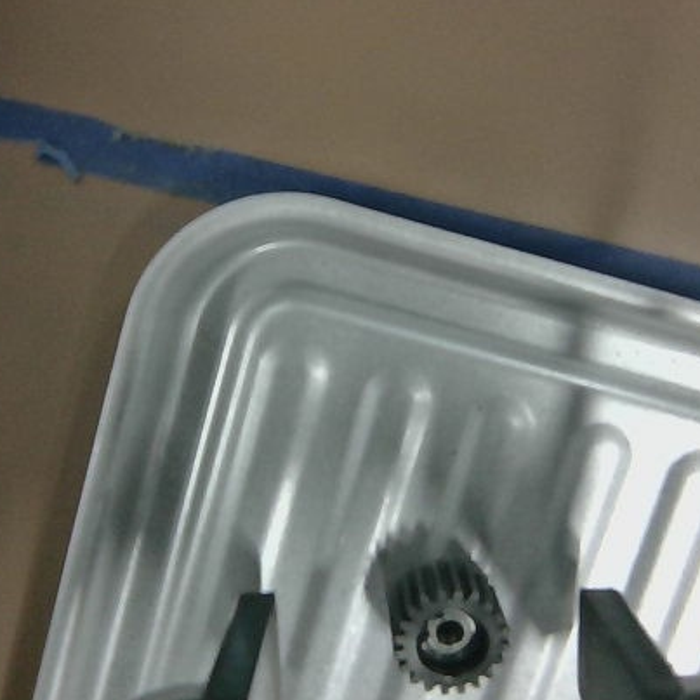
Is the ribbed metal tray at (346, 377) down or up from the small black bearing gear as it appears in the image?
Up.
Would the small black bearing gear be too wide to fit between fingers spread 8 mm apart? True or false?
True.
